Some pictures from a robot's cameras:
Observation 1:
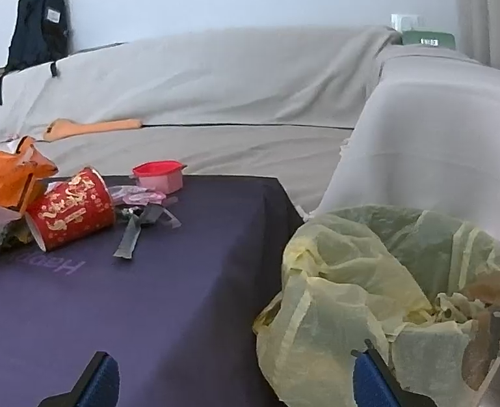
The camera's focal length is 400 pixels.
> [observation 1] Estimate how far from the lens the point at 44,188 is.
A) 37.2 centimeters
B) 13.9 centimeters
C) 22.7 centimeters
A
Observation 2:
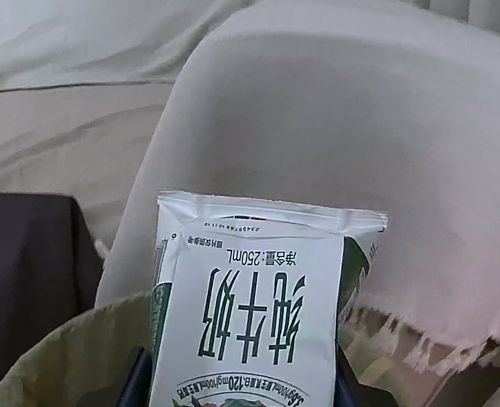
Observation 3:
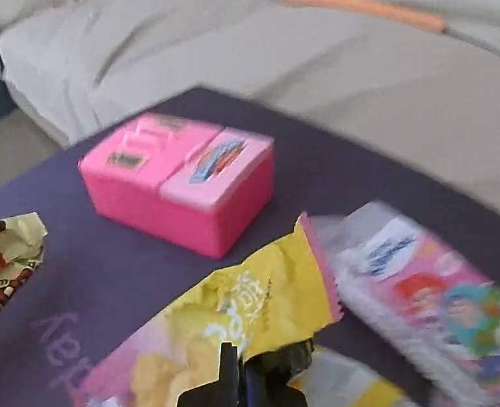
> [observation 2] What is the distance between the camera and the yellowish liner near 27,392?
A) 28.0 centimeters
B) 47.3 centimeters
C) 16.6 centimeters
C
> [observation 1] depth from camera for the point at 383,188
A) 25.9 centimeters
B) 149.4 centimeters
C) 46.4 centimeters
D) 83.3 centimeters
C
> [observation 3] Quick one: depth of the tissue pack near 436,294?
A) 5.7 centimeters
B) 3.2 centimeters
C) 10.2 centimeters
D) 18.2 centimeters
D
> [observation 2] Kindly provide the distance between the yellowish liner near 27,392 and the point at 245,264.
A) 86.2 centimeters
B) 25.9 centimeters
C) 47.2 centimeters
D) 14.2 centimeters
D
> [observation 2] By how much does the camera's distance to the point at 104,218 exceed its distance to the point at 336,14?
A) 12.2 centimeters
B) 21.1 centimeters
A
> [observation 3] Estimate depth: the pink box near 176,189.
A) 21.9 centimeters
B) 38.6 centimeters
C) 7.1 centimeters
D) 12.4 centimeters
A
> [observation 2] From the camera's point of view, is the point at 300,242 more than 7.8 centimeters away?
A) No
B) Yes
B
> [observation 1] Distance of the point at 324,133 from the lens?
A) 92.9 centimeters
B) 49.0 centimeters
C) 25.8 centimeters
A
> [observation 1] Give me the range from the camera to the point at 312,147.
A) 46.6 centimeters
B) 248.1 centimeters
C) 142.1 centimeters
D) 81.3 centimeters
D
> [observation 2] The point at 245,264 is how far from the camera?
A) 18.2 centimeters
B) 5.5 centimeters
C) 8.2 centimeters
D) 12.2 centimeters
D
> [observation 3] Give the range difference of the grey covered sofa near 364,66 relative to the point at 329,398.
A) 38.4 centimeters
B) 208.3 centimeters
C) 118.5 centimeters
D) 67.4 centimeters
A
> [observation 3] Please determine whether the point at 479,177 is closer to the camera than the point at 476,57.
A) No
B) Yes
B
